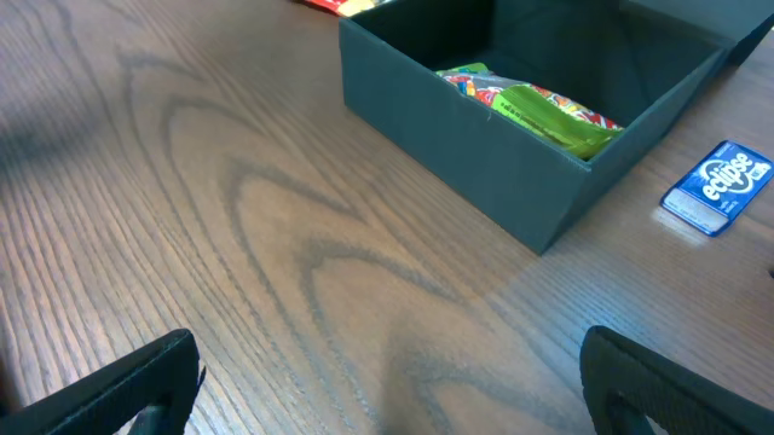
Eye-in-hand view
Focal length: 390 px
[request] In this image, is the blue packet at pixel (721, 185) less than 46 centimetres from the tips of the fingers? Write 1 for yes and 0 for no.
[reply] 1
